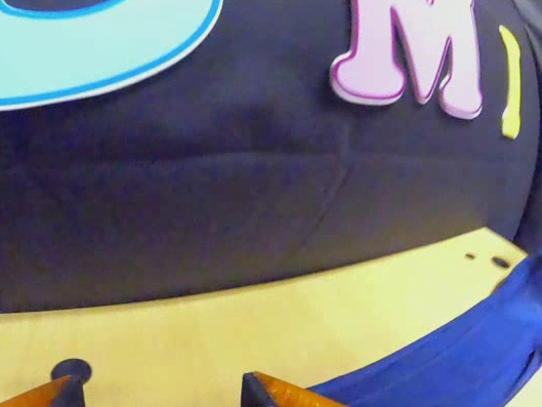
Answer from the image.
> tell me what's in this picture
a gripper's orange-tipped fingers sit at the bottom edge in front of a pale surface with holes, with blue fabric on the right and dark fabric behind carrying colorful shapes.
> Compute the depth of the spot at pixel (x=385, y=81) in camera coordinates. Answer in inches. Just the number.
12.8
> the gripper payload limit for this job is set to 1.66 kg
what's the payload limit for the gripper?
the payload limit is 1.66 kg.
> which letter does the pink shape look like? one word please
m
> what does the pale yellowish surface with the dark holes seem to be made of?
it looks like it's made of light wood.
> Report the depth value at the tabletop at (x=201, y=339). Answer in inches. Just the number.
14.8
